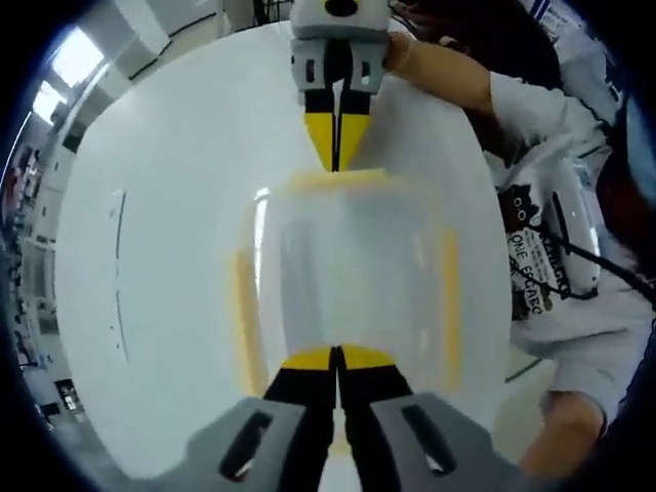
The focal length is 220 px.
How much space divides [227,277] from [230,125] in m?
0.203

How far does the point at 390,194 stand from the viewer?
0.217 metres

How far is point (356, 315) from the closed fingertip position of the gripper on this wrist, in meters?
0.080

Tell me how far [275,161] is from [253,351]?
0.682 feet

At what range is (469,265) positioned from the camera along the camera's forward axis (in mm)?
203

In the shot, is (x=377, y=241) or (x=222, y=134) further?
(x=222, y=134)

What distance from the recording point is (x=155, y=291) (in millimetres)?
207

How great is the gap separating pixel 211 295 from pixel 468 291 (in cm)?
28.1

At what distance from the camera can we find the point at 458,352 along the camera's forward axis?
0.188 meters

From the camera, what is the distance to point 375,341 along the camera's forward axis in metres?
0.194

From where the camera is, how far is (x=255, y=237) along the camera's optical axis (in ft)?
0.700

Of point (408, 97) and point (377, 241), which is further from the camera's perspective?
point (408, 97)

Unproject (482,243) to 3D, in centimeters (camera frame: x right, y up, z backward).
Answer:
(17.1, 0.2, -20.7)

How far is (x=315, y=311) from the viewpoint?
0.657 ft

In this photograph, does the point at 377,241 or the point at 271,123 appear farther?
the point at 271,123

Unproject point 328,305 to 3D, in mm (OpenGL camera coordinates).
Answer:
(-5, -58, -201)

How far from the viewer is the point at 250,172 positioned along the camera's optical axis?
0.740 feet

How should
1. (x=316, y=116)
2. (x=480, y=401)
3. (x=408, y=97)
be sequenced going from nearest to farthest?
(x=316, y=116) → (x=480, y=401) → (x=408, y=97)

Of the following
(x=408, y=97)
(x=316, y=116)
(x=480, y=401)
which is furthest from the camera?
(x=408, y=97)

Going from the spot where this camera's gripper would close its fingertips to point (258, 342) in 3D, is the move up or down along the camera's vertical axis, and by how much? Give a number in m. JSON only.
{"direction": "down", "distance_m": 0.050}

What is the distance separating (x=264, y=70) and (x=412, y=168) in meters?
0.291

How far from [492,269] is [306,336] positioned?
0.722 feet

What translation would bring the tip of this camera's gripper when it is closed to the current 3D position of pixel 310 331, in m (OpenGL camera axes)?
(-0.020, -0.033, -0.073)

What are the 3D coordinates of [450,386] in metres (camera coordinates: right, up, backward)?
(0.134, -0.162, -0.181)

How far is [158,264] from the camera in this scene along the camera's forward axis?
212 millimetres

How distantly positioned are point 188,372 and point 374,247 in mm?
273

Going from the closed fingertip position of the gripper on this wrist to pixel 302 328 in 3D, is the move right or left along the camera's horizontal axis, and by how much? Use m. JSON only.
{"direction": "left", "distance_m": 0.027}
